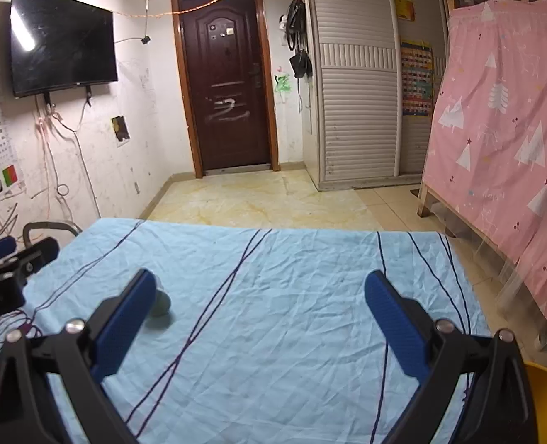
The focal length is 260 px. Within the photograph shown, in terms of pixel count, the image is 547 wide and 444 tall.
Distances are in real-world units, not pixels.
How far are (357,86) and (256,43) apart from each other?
1.150 meters

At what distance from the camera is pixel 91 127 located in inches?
46.86

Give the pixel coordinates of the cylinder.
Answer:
(161,304)

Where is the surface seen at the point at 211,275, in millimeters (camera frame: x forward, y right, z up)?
(283, -70, -61)

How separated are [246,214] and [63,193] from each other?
1284 millimetres

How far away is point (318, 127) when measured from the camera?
6.188 ft

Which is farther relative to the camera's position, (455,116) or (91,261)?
(455,116)

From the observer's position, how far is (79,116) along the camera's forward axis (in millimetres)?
1050

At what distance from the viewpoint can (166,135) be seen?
94.17 inches

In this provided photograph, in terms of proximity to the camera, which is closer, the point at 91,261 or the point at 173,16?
the point at 91,261

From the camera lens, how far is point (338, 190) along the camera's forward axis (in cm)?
215.7

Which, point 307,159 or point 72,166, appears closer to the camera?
point 72,166

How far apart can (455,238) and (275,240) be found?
160.3 centimetres

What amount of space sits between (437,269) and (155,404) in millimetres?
311

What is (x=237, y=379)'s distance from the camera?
173 mm

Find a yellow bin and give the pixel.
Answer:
(546,411)

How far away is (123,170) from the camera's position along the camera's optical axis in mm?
1617

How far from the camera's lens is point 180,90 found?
2176mm

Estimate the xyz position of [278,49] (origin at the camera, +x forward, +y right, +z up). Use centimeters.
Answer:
(203.1, 6.4, 163.1)
